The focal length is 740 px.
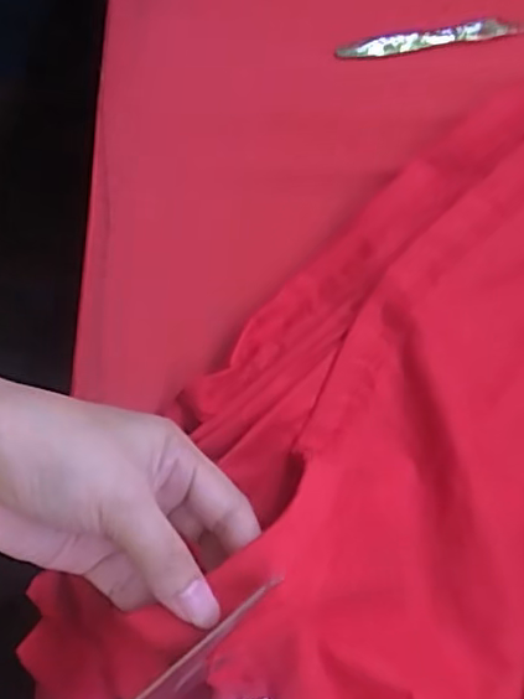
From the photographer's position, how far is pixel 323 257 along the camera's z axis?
0.441m

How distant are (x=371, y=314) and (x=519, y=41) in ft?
0.843

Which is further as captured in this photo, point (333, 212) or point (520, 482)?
point (333, 212)

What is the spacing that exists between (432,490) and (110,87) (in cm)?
32.4

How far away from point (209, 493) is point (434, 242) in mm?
219

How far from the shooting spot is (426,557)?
1.152ft

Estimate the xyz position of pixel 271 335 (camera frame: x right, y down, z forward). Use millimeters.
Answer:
(4, -7, 418)

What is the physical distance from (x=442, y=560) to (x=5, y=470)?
0.211 metres

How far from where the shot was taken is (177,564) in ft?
0.851

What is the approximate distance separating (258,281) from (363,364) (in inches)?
3.21

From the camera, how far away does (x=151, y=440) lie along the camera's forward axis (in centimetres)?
27.4

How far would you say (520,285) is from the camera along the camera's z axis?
0.426 meters

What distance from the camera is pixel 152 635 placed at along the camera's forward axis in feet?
0.878

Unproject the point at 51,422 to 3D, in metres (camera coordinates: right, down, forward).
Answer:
(-0.073, 0.025, 0.249)

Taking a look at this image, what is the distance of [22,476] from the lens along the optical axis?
241 mm

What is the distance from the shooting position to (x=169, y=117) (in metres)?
0.483

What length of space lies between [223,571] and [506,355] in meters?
0.212

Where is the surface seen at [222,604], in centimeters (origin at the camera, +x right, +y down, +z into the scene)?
(-1.5, 9.4, 26.8)

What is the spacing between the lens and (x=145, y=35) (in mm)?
509
